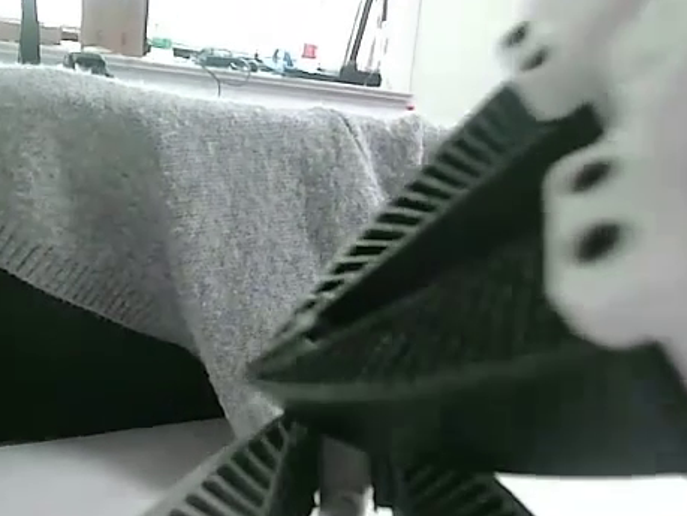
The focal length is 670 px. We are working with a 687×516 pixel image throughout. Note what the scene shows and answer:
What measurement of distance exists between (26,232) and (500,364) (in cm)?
38.6

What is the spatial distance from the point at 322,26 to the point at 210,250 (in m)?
2.772

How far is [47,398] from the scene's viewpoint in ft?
1.591

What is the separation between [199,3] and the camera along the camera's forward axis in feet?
9.323

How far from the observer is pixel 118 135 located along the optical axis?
41.1 centimetres

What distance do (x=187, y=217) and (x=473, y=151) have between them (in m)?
0.297

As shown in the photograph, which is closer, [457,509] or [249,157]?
[457,509]

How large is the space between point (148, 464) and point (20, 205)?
0.684 feet

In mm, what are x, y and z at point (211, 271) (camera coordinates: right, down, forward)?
(-79, 8, 411)

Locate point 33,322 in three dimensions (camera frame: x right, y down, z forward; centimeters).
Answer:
(-20.4, 4.3, 45.3)

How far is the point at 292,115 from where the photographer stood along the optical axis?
445 mm

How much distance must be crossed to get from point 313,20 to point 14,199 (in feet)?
9.060

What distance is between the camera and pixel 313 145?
1.440 feet

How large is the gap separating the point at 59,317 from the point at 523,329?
0.422 metres

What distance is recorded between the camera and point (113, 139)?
0.410m

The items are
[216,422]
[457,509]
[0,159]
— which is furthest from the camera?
[216,422]

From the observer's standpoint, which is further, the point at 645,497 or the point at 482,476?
the point at 645,497

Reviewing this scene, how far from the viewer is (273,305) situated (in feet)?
1.366

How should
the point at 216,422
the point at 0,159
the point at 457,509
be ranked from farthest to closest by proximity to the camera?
the point at 216,422
the point at 0,159
the point at 457,509

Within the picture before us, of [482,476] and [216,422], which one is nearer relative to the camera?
[482,476]

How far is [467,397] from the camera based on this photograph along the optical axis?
9.3cm

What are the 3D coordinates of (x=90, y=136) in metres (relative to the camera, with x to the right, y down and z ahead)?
(-0.149, -0.071, 0.409)

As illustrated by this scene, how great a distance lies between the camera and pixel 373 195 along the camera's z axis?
0.452 m
